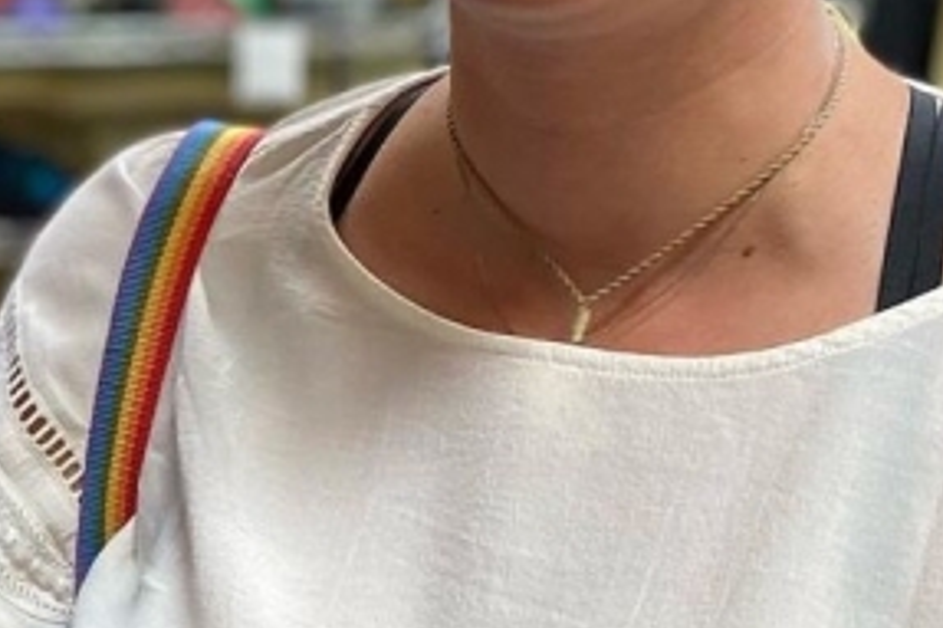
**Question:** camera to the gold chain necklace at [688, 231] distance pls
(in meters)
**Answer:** About 1.156 meters

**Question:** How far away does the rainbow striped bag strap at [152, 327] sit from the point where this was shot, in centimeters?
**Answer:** About 125.2 centimeters

